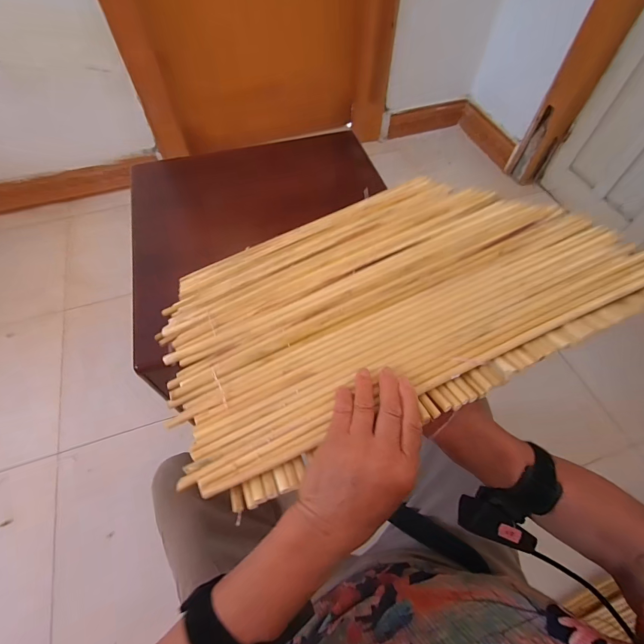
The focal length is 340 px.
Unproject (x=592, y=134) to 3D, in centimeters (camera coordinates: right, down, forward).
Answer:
(89.1, -60.9, 114.0)

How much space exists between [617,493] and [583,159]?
1.293m

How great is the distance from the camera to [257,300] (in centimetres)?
45.8

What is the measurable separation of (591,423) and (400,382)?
37.06 inches

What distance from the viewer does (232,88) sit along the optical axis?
4.848 ft

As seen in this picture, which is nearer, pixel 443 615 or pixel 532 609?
pixel 532 609

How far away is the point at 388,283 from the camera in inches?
15.95

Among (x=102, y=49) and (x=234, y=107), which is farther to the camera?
(x=234, y=107)

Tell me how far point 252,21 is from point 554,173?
123.0 cm

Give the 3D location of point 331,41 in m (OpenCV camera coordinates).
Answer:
(0.040, -1.065, 1.352)

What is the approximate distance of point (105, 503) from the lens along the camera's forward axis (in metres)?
0.829

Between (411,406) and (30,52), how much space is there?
1.662 m

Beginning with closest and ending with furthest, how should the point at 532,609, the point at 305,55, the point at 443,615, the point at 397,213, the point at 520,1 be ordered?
the point at 532,609, the point at 443,615, the point at 397,213, the point at 520,1, the point at 305,55

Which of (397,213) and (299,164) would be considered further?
(299,164)

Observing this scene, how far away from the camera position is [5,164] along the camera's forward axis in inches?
50.02

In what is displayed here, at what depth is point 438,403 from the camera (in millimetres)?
288

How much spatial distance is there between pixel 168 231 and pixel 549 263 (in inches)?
26.60

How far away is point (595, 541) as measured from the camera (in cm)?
28.3

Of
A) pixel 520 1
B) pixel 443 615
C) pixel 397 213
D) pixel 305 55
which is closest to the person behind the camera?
pixel 443 615

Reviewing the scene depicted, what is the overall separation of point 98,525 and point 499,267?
1018 mm

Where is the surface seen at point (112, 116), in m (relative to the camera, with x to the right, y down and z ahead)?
(-0.825, -0.806, 1.390)

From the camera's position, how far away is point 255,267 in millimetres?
530

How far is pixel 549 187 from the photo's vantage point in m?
1.303
